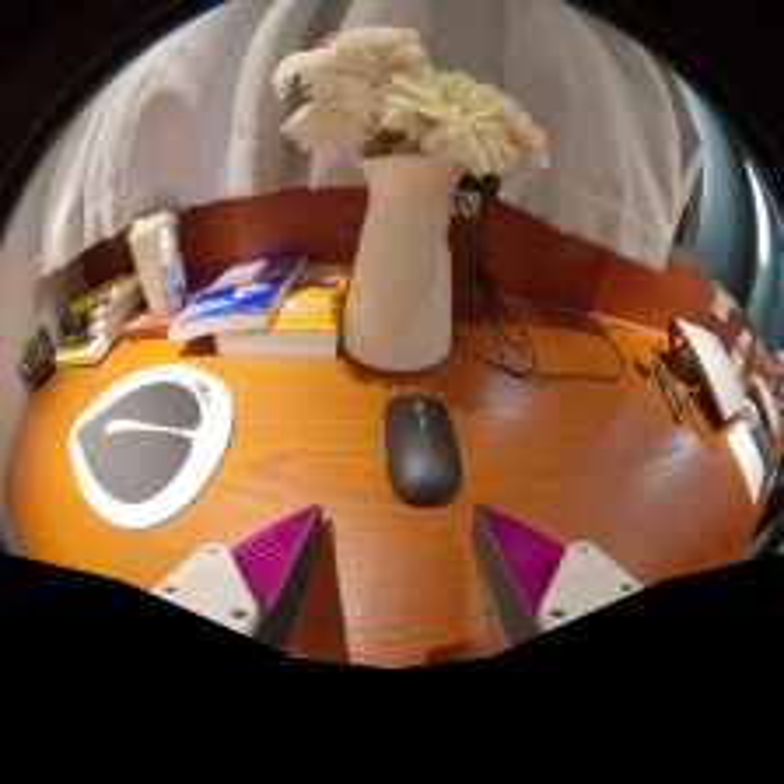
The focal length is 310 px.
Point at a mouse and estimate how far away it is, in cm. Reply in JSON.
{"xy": [421, 446], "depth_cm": 22.6}
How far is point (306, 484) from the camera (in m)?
0.223
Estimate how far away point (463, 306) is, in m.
0.464
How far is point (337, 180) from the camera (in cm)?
30.5
